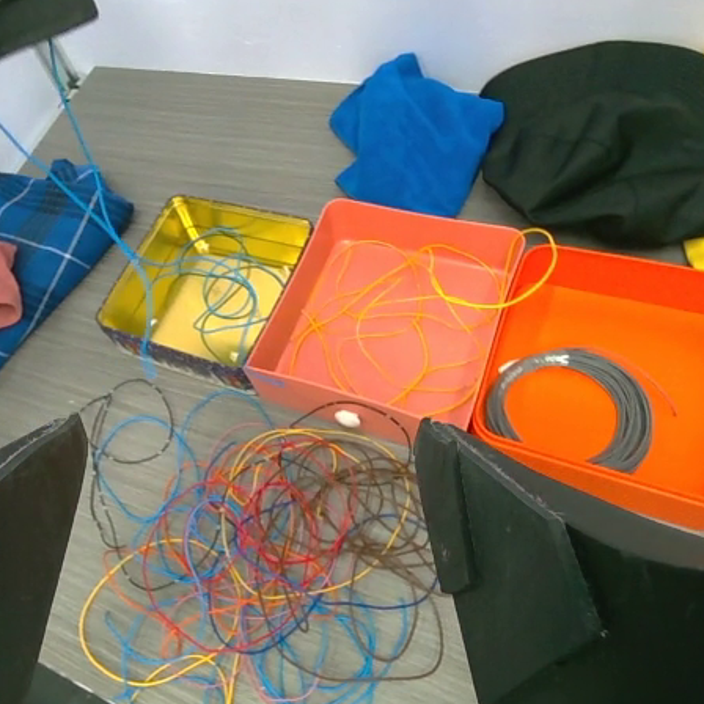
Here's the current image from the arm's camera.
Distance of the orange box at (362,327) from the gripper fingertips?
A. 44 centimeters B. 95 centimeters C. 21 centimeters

A

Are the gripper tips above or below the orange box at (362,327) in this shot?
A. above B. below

B

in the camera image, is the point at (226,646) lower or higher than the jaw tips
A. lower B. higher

A

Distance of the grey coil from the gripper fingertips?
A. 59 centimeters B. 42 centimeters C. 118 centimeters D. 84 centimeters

B

